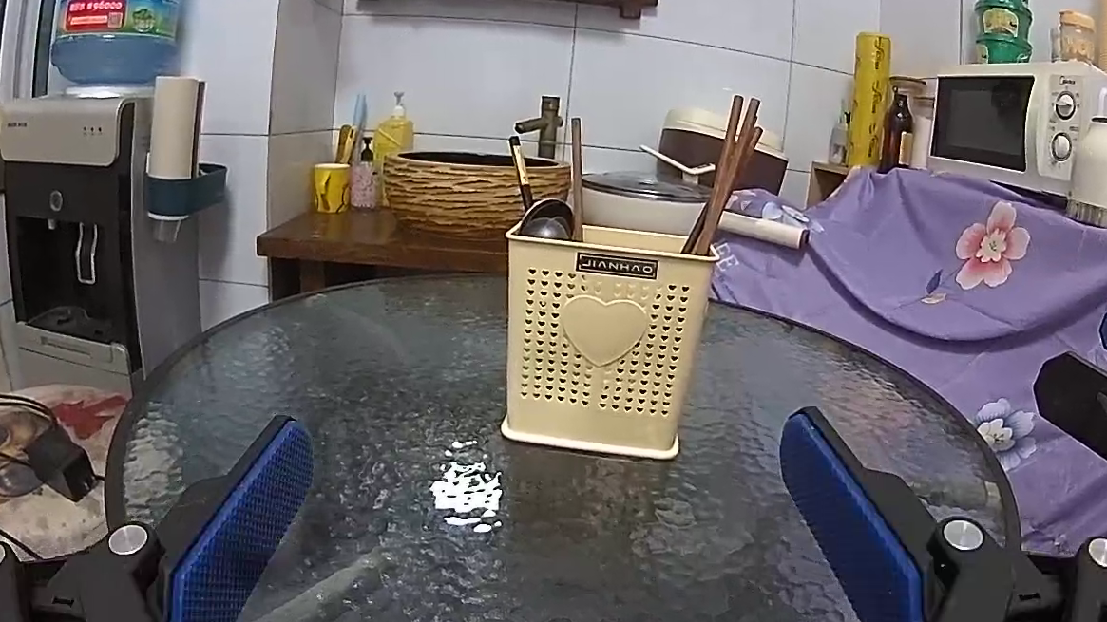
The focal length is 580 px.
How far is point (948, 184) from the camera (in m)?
0.97
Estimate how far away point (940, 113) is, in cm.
107.9
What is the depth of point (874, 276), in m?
0.95
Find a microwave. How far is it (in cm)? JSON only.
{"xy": [1011, 124], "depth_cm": 84.7}
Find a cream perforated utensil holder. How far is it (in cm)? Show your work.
Pixel: (604, 318)
Edge pixels: (508, 329), (695, 350)
Size in pixels = sqrt((695 - 508)^2 + (350 - 329)^2) = 188 px
Physical size: about 13.0 cm
Depth = focal length * physical size / size in pixels = 580 * 13.0 / 188 = 40.1 cm
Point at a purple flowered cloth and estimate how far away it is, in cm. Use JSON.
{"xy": [958, 279], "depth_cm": 83.4}
